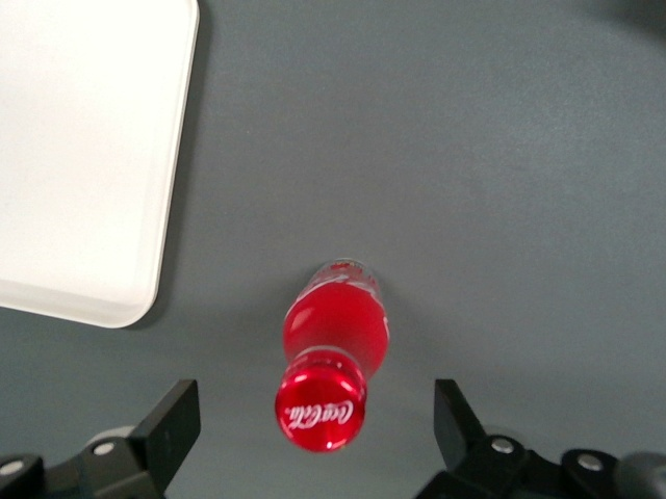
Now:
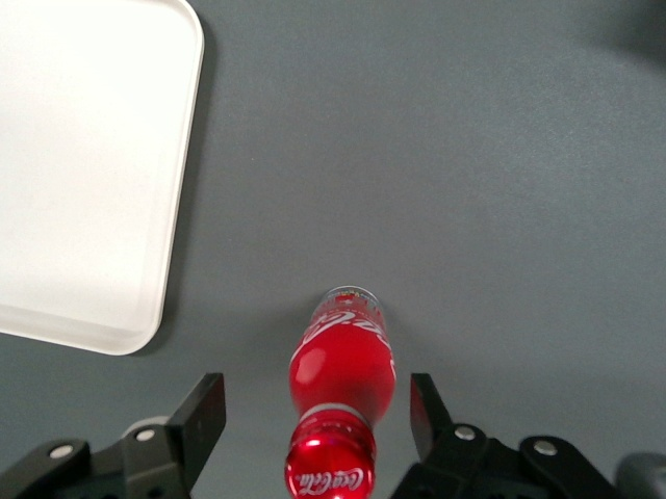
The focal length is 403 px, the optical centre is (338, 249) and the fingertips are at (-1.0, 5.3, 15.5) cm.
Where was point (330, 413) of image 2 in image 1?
[322, 352]
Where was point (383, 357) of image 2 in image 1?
[376, 313]
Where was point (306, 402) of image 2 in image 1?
[299, 347]
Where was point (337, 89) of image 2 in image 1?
[332, 61]
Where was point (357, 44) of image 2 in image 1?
[353, 14]
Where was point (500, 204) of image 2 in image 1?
[494, 176]
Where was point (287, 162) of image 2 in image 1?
[283, 134]
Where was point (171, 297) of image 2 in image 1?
[167, 271]
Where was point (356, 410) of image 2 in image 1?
[348, 352]
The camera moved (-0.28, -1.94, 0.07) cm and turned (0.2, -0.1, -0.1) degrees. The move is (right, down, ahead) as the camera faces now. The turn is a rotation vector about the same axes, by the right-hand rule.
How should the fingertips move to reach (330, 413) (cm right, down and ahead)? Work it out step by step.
Match in image 1: (322, 352)
Lens distortion: small
With the camera's turn undone = (322, 352) rotated by (-0.2, 0.1, 0.1) degrees = (323, 353)
Disparity in y = 353 - 413 = -60 px
Pixels from centre = 353 - 249 = 104 px
Depth = (focal length * move down - pixels from centre * move ahead) / disparity = (403 * (-1.94) - 104 * 0.07) / (-60) = (-781.82 - 7.28) / (-60) = -789.1 / (-60) = 13.2 cm
Right of the camera = (x - centre x) * depth / focal length = (330 - 338) * 13.2 / 403 = -0.3 cm
Down from the camera = (y - centre y) * depth / focal length = (413 - 249) * 13.2 / 403 = 5.4 cm
From the fingertips = (right, down, depth) - fingertips = (-0.3, 5.4, 13.2) - (-1.0, 5.3, 15.5) = (0.7, 0.1, -2.3) cm
Between the fingers? yes
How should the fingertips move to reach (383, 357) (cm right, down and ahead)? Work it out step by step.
Match in image 1: (376, 313)
Lens distortion: small
With the camera's turn undone = (376, 313) rotated by (-0.2, 0.1, 0.1) degrees = (377, 315)
Disparity in y = 315 - 357 = -42 px
Pixels from centre = 315 - 249 = 66 px
Depth = (focal length * move down - pixels from centre * move ahead) / disparity = (403 * (-1.94) - 66 * 0.07) / (-42) = (-781.82 - 4.62) / (-42) = -786.44 / (-42) = 18.7 cm
Right of the camera = (x - centre x) * depth / focal length = (383 - 338) * 18.7 / 403 = 2.1 cm
Down from the camera = (y - centre y) * depth / focal length = (357 - 249) * 18.7 / 403 = 5.0 cm
From the fingertips = (right, down, depth) - fingertips = (2.1, 5.0, 18.7) - (-1.0, 5.3, 15.5) = (3.1, -0.3, 3.2) cm
Between the fingers? no
